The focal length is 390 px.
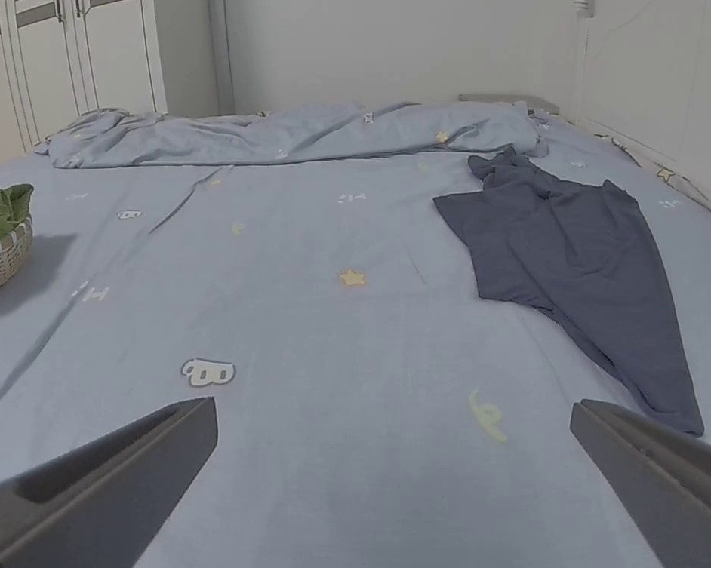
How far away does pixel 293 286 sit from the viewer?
0.460 meters

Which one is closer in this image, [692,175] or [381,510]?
[381,510]

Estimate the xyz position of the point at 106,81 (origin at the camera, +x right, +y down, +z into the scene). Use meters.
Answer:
(-1.019, -0.764, 1.286)

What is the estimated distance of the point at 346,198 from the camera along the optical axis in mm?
675

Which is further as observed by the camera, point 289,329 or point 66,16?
point 66,16

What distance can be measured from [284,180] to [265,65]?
1.283 metres

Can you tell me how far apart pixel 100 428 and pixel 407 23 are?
1.843 m

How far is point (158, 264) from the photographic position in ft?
1.663

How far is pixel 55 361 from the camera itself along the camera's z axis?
0.352 metres

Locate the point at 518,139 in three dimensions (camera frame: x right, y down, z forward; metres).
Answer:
(0.398, -0.345, 0.854)

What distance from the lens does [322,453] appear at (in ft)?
0.928

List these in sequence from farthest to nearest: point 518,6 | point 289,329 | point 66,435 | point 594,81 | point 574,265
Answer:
point 518,6
point 594,81
point 574,265
point 289,329
point 66,435

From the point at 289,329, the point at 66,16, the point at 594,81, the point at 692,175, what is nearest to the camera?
the point at 289,329

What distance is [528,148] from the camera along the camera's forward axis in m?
0.838

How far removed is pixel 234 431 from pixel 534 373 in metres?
0.257

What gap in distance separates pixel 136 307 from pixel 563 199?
2.145ft

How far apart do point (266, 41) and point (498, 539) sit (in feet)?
6.469

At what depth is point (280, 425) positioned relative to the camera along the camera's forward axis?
304 mm

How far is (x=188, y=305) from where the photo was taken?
0.434 meters

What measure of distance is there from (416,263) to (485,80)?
1.580m

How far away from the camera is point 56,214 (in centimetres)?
65.9

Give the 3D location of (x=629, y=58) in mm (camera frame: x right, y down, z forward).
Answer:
(740, -586, 787)

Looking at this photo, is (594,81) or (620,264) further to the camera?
(594,81)
